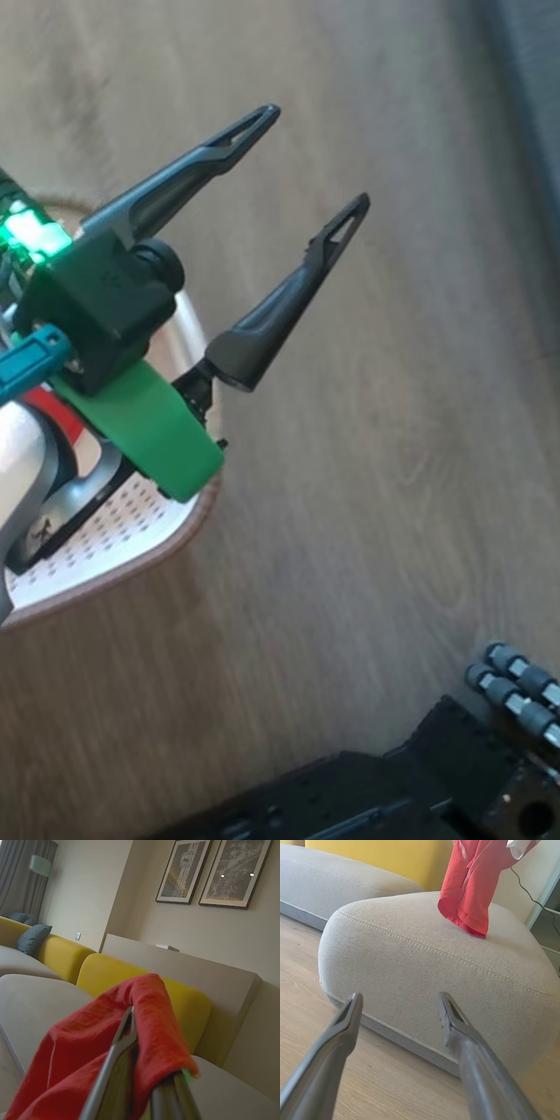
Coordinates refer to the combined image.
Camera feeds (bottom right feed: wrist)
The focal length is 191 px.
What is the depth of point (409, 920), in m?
0.414
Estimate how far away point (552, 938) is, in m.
1.369
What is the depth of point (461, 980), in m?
0.354
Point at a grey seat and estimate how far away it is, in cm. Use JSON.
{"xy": [430, 968], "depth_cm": 37.0}
